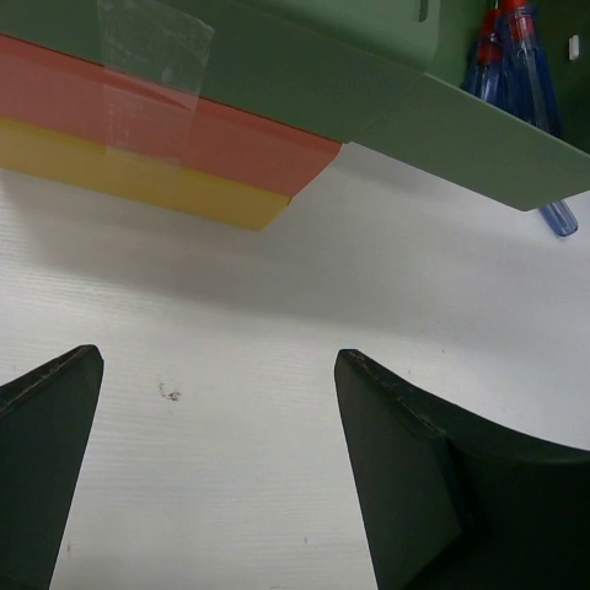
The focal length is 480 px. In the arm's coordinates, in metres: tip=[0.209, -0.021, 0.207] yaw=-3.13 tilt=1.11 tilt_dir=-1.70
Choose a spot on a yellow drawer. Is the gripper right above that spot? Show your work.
Yellow drawer: at (130, 177)
Spot straight below the gripper: (149, 381)
Offset right in the picture ≈ -0.023 m
Offset up in the picture ≈ 0.127 m
Picture right, in the arm's axes = (cos(yaw), sin(yaw)) = (cos(-3.13), sin(-3.13)) = (-1.000, -0.012)
Picture up, in the arm's axes = (-sin(yaw), cos(yaw)) = (0.012, -1.000)
Move = offset right × picture right + offset up × picture up = -0.023 × (-1.000, -0.012) + 0.127 × (0.012, -1.000) = (0.025, -0.127) m
Target = tip + move = (0.209, -0.021) + (0.025, -0.127) = (0.234, -0.148) m
Distance to move = √(0.025² + (-0.127)²) = 0.129 m
Lined up (within 0.02 m)? 0.129 ≥ 0.02, so no
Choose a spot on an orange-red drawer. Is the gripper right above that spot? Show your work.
Orange-red drawer: at (119, 117)
Spot straight below the gripper: (149, 381)
Offset right in the picture ≈ -0.033 m
Offset up in the picture ≈ 0.125 m
Picture right, in the arm's axes = (cos(yaw), sin(yaw)) = (cos(-3.13), sin(-3.13)) = (-1.000, -0.012)
Picture up, in the arm's axes = (-sin(yaw), cos(yaw)) = (0.012, -1.000)
Move = offset right × picture right + offset up × picture up = -0.033 × (-1.000, -0.012) + 0.125 × (0.012, -1.000) = (0.035, -0.125) m
Target = tip + move = (0.209, -0.021) + (0.035, -0.125) = (0.244, -0.146) m
Distance to move = √(0.035² + (-0.125)²) = 0.130 m
Lined up (within 0.02 m)? 0.130 ≥ 0.02, so no
